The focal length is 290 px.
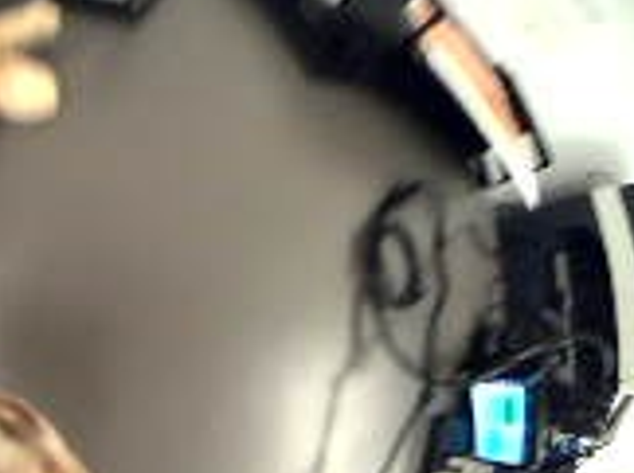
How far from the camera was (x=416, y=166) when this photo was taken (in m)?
0.381

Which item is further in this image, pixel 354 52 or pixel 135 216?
pixel 354 52

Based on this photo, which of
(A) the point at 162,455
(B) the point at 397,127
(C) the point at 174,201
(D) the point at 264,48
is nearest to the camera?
(A) the point at 162,455

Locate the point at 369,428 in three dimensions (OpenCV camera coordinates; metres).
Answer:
(0.053, 0.163, 0.225)

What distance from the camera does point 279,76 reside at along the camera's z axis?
274 mm

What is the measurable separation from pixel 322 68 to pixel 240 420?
1.153ft

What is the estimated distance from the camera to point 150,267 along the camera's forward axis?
0.509 ft

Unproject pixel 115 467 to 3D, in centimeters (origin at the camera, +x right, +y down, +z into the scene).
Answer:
(-10.8, 12.7, 10.6)

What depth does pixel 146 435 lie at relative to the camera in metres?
0.124

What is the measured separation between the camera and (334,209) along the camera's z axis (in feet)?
0.866

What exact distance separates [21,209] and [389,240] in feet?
0.987

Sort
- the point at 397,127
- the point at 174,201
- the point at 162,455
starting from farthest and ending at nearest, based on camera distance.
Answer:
the point at 397,127, the point at 174,201, the point at 162,455

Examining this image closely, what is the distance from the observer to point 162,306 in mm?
153

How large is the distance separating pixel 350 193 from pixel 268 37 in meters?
0.188

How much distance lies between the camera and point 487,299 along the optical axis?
16.84 inches

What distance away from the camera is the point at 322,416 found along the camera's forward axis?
20.1 centimetres

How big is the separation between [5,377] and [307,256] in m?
0.216

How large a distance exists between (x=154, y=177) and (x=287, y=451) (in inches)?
8.34

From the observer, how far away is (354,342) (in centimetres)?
23.7

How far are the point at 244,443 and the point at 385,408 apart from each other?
5.48 inches

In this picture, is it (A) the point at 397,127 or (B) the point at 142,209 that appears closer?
(B) the point at 142,209

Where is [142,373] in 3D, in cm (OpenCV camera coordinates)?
(-9.6, 7.6, 13.4)

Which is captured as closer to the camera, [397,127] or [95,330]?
[95,330]
